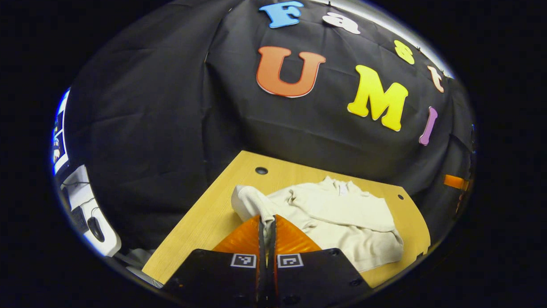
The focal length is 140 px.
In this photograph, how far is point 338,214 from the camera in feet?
1.166

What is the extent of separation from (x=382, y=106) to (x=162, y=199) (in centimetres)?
124.7

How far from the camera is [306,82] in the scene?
541 mm

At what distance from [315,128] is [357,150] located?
0.250 meters

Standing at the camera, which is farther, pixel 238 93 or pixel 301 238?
pixel 238 93

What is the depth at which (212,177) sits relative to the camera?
0.817m

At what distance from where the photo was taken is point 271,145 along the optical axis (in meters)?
0.695

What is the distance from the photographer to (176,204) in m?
0.651

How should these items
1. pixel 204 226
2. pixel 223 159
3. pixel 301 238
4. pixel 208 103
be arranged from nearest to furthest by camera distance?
pixel 301 238 → pixel 204 226 → pixel 208 103 → pixel 223 159

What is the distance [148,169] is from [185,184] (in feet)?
0.822

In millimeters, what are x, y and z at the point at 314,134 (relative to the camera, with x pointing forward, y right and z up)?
(632, 188, 100)

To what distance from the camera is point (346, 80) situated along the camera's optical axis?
19.54 inches

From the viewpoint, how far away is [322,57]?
18.69 inches

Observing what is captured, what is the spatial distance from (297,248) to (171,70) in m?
0.709

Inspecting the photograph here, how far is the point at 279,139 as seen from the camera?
67.3cm

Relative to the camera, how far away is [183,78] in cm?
44.3

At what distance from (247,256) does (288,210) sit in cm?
30.8

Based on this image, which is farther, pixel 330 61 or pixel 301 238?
pixel 330 61

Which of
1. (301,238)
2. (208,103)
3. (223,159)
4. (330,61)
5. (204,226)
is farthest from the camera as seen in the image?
(223,159)

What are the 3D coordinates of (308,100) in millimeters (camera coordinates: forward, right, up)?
(572, 156, 266)

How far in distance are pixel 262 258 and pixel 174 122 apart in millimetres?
668

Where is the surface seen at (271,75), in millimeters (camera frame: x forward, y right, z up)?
(549, -9, 398)
